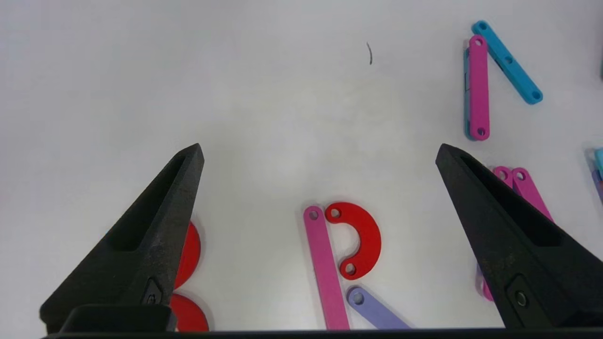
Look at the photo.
What distance is the point at x=500, y=132 from the camera at? Answer in a sentence. The point at x=500, y=132 sits 32.6 cm from the camera.
Now find how far the point at x=388, y=91 is from the point at x=88, y=263. Answer in a sentence. The real-world distance between the point at x=88, y=263 and the point at x=388, y=91 is approximately 31.1 cm.
Verify: the point at x=34, y=249 has smaller depth from the camera than the point at x=388, y=91. Write 1 for yes and 0 for no. 1
Need the closer of the point at x=88, y=263 and the point at x=198, y=21 to the camera. Answer in a sentence. The nearer to the camera, of the point at x=88, y=263 and the point at x=198, y=21, is the point at x=88, y=263.
Find the depth of the point at x=292, y=31. Answer in a sentence. Measured from the camera, the point at x=292, y=31 is 33.5 cm away.
